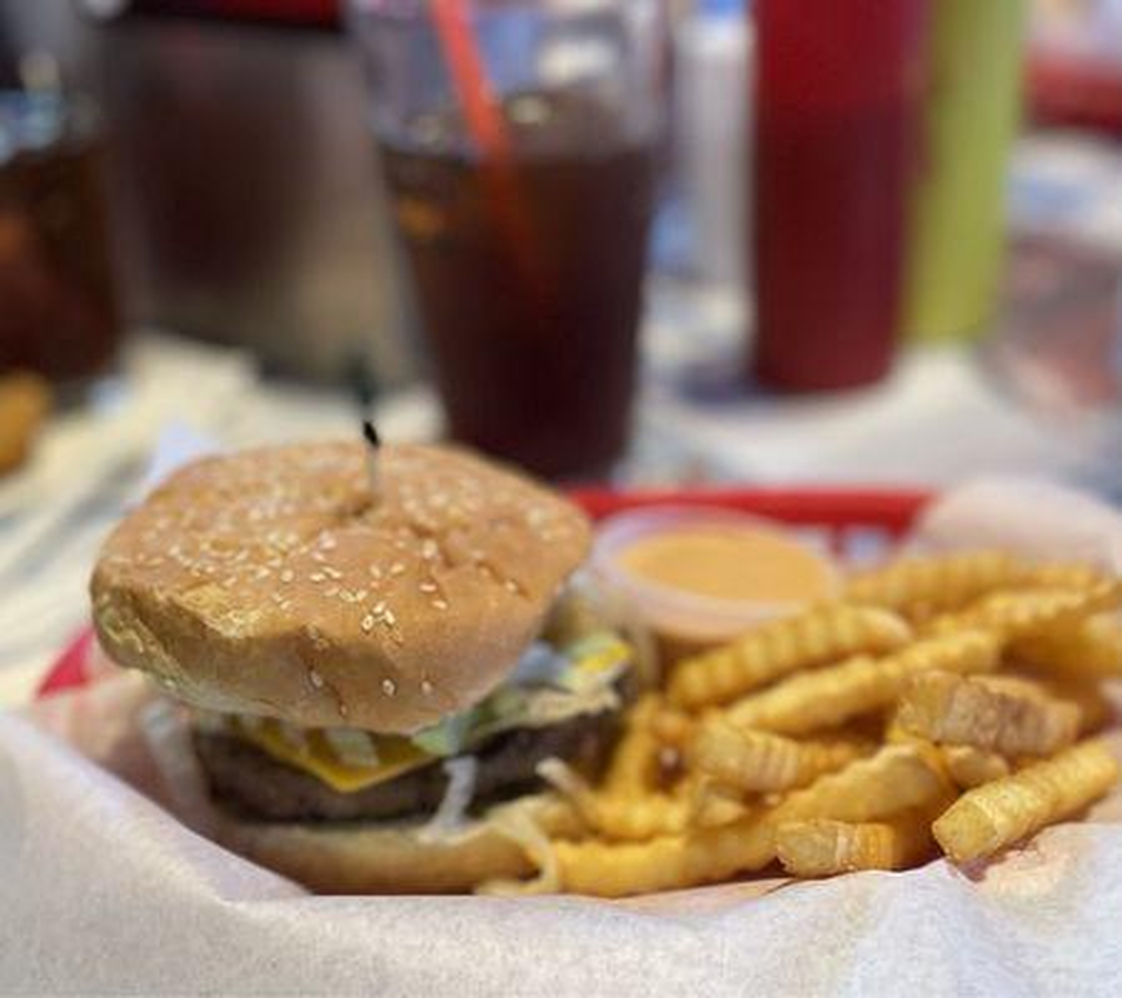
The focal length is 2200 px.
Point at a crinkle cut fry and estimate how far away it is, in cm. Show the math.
Location: (749, 832)
Edges: (564, 886), (933, 772)
Apparent span = sqrt((933 - 564)^2 + (886 - 772)^2) = 386 px
Physical span: about 8.2 cm
Distance = focal length * physical span / apparent span = 2200 * 8.2 / 386 = 46.7 cm
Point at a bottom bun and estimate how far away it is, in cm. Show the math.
Location: (392, 852)
Edges: (228, 847), (562, 829)
Apparent span = sqrt((562 - 228)^2 + (847 - 829)^2) = 334 px
Physical span: about 7.5 cm
Distance = focal length * physical span / apparent span = 2200 * 7.5 / 334 = 49.4 cm
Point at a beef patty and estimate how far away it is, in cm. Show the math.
Location: (405, 792)
Edges: (210, 792), (604, 757)
Apparent span = sqrt((604 - 210)^2 + (792 - 757)^2) = 396 px
Physical span: about 8.9 cm
Distance = focal length * physical span / apparent span = 2200 * 8.9 / 396 = 49.4 cm
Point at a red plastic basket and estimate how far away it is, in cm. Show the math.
Location: (607, 505)
Edges: (61, 654), (921, 490)
Apparent span = sqrt((921 - 61)^2 + (654 - 490)^2) = 875 px
Physical span: about 25.0 cm
Distance = focal length * physical span / apparent span = 2200 * 25.0 / 875 = 62.9 cm
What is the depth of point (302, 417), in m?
0.77
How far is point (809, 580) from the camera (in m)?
0.58
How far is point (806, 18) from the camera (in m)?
0.71
